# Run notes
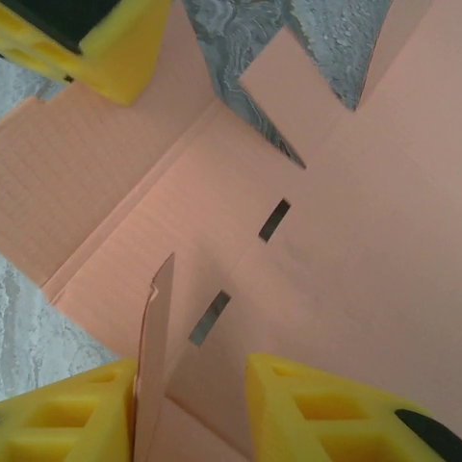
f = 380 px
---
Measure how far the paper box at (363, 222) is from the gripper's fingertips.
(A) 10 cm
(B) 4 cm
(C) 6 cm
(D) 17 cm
A

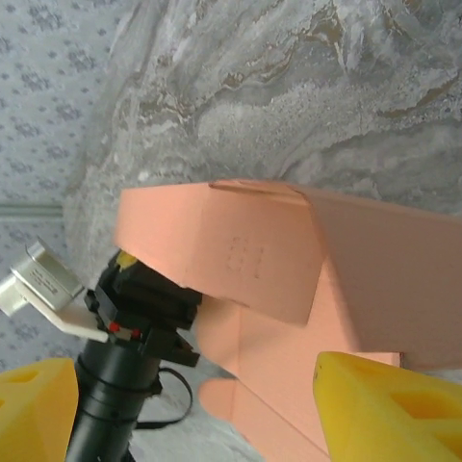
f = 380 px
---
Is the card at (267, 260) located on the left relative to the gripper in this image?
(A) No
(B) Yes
A

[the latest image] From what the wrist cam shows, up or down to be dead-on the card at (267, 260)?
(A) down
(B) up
B

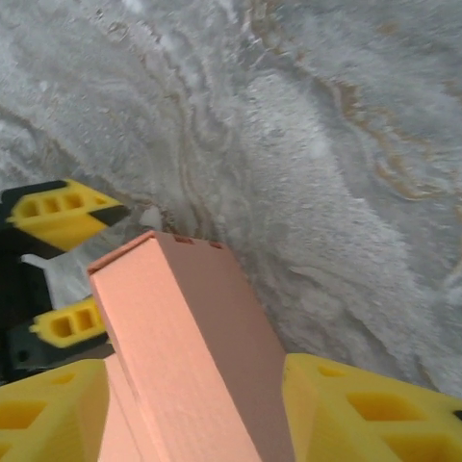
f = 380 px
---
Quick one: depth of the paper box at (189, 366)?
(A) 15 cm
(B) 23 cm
A

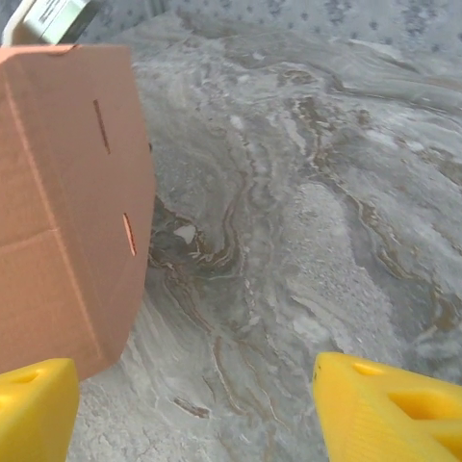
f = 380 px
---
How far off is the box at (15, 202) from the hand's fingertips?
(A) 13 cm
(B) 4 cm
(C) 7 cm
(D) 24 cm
C

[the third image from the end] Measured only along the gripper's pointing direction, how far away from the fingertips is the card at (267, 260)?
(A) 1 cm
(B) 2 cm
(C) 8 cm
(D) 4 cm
D

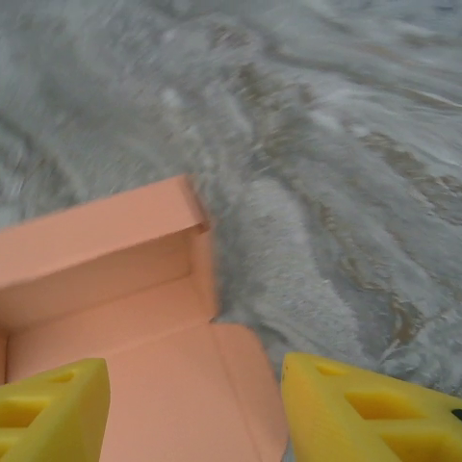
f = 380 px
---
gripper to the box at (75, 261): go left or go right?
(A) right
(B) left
B

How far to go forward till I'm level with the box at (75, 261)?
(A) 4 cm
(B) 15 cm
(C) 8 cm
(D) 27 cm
C

